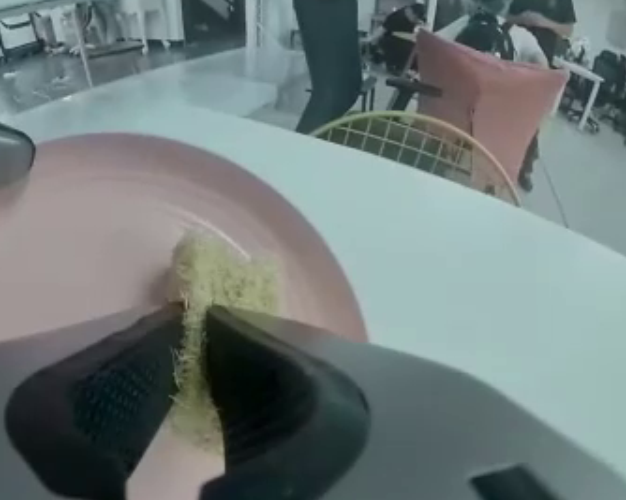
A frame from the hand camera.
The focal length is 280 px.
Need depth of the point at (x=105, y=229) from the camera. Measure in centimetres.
13.4
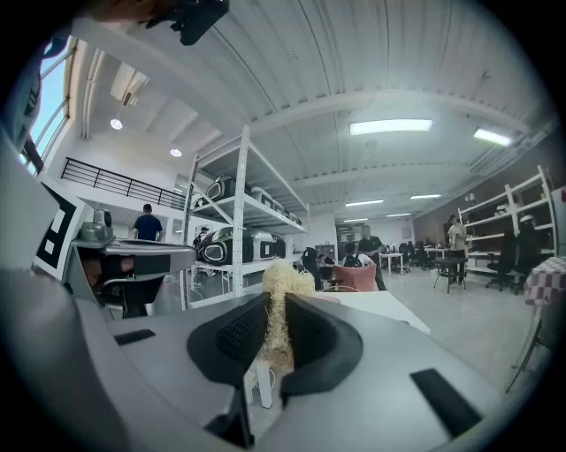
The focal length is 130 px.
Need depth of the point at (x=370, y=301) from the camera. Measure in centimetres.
71.1
